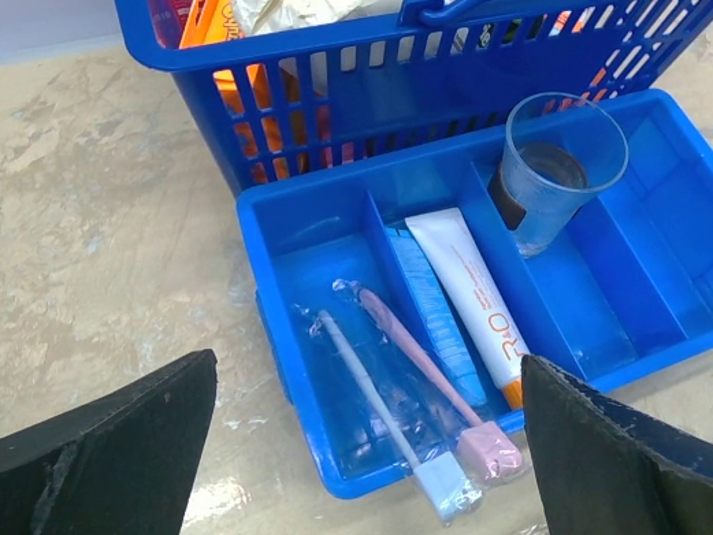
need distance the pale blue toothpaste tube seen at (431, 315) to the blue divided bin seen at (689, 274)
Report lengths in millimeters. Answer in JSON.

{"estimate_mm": 230}

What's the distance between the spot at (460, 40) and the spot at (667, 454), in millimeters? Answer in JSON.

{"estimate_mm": 273}

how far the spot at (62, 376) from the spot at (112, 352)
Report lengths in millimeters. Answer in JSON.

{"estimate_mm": 35}

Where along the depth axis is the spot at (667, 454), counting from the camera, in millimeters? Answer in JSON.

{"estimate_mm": 75}

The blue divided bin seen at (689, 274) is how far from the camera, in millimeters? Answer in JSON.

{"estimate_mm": 422}

